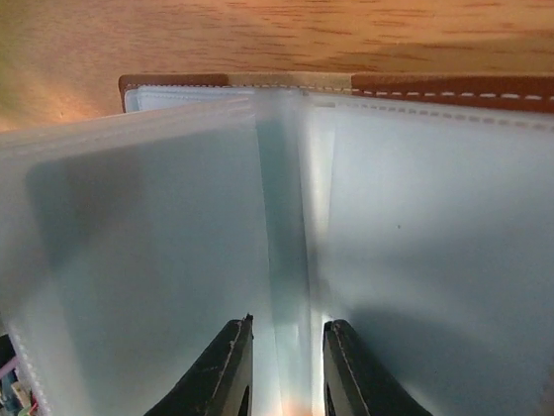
**How far is the surface at (x=461, y=349) from where the picture was taken? Answer in a sentence.**
The depth is 2.7 inches.

**From the camera's point of view, is the surface at (x=169, y=348) or the surface at (x=503, y=11) farther away? Answer in a sentence.**
The surface at (x=169, y=348) is more distant.

**What distance is the surface at (x=240, y=344) from the camera at? Answer in a sentence.**
I'd say 3.2 inches.

**From the camera, how far is the surface at (x=206, y=199)? Tell me briefly.**
3.3 inches.

**From the camera, how far is the surface at (x=528, y=340)? Tell me briefly.**
Somewhere near 2.4 inches.

**Measure the surface at (x=240, y=344) to the surface at (x=503, y=11), straight line. Tell me briefly.**
Around 3.0 inches.

